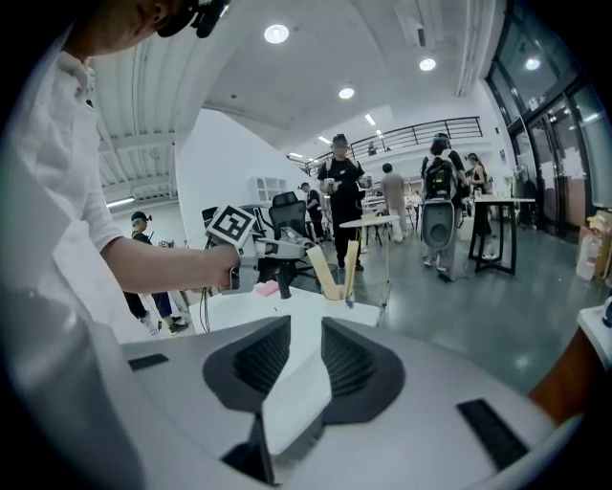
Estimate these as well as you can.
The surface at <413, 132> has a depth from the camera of 373 cm.
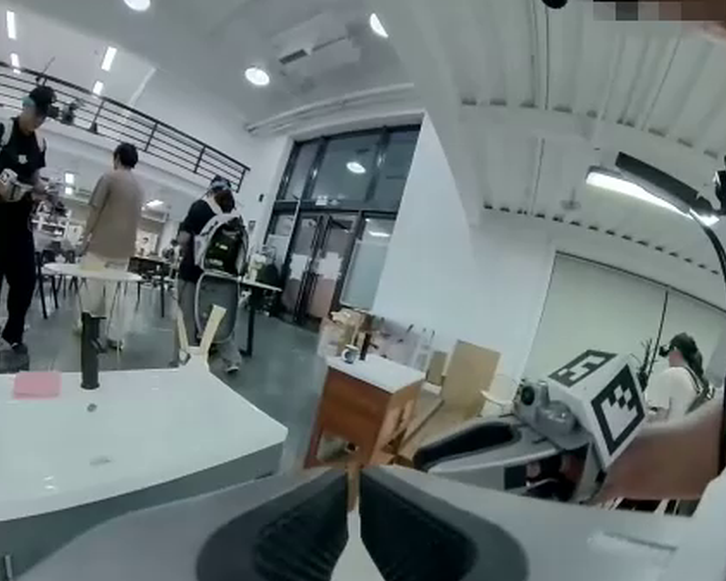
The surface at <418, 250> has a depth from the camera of 404 cm.
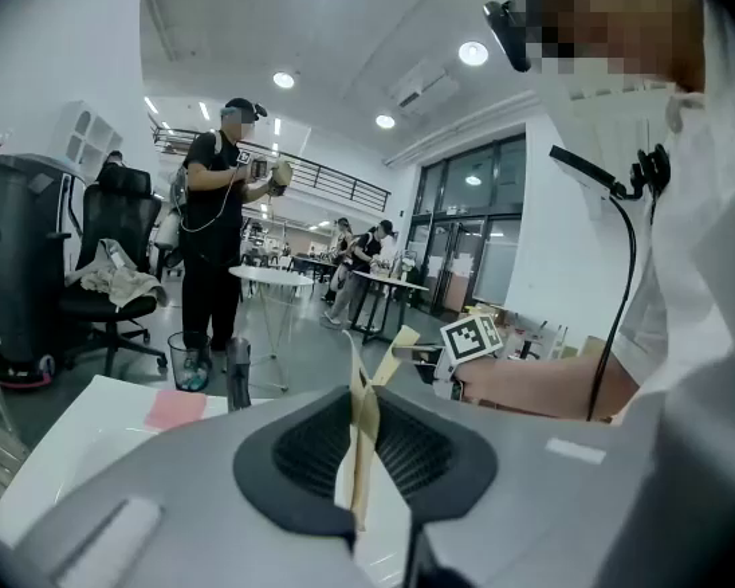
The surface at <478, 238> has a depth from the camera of 421 cm.
